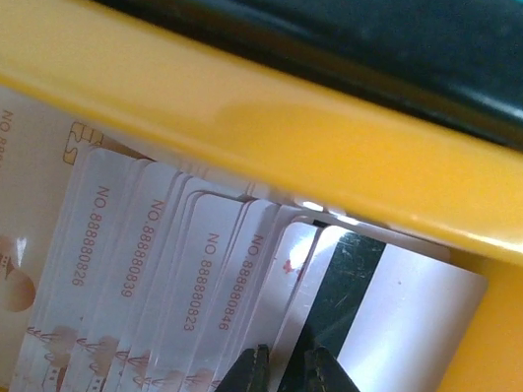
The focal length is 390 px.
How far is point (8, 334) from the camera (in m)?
0.103
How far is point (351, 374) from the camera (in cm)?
9.5
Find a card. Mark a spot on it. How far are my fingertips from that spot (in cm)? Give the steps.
Where the fingertips would meet: pixel (287, 372), depth: about 9.5 cm
Card: pixel (217, 214), depth: about 9.1 cm
Ahead = object depth - fingertip depth = 9.1 - 9.5 = -0.4 cm
Right of the fingertips: about -1.7 cm
Down from the fingertips: about -3.9 cm
Total distance = sqrt(ahead^2 + right^2 + down^2) = sqrt((-0.4)^2 + (-1.7)^2 + (-3.9)^2) = 4.3 cm
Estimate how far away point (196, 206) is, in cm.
9.0
